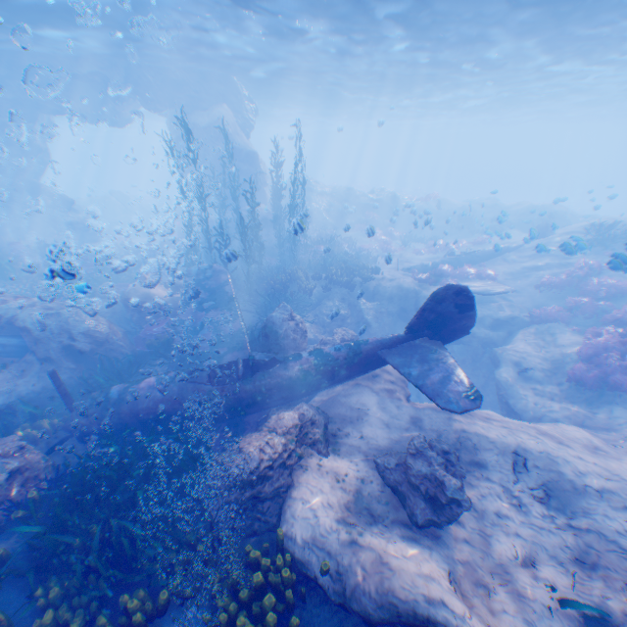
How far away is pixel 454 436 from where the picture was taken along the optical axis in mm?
7148

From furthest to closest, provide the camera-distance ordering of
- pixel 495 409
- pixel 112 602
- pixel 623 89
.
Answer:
pixel 623 89 → pixel 495 409 → pixel 112 602

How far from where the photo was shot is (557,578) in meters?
5.04

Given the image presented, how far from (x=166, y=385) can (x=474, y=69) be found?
1164 inches

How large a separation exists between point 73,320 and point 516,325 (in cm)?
1865

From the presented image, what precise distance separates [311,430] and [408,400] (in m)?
3.23

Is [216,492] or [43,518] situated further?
[43,518]

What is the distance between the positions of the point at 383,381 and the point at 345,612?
5049mm

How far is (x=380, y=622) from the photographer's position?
4488 millimetres

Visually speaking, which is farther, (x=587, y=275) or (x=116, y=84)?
(x=116, y=84)

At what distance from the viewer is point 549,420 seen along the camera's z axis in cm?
1001

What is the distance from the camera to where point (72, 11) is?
14.2 metres

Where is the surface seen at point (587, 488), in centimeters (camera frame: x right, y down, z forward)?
(522, 334, 598)

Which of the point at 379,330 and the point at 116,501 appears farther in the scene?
the point at 379,330

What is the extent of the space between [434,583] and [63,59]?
30.6m

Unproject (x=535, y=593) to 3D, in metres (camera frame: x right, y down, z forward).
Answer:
(3.33, 4.20, 4.71)

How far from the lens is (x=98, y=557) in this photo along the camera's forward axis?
5.11m

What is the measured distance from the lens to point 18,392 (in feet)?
31.2

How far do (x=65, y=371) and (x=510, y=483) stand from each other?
12.9m

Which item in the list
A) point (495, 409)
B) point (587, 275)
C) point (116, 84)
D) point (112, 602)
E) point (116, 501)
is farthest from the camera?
point (116, 84)

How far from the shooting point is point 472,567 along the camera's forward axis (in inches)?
203

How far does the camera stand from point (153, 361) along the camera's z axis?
11.5 metres

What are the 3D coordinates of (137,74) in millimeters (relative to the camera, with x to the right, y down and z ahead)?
(-12148, -16479, 21656)
